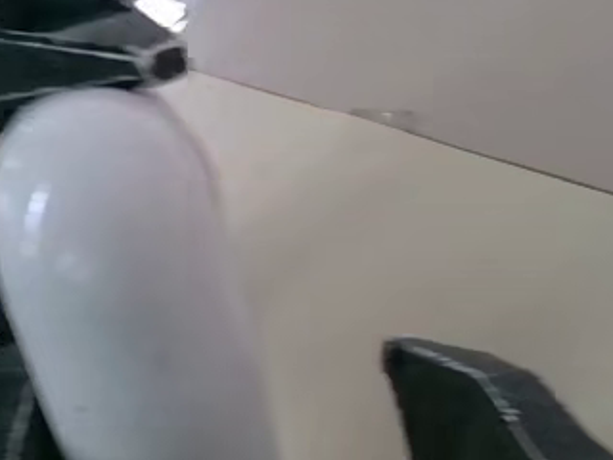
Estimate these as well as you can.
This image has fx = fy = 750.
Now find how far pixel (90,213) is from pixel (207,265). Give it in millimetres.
13 millimetres

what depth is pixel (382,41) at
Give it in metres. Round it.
0.37 metres

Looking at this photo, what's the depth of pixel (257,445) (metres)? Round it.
0.07 metres

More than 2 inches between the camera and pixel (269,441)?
yes

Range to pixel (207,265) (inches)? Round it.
3 inches

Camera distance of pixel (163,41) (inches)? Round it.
3 inches

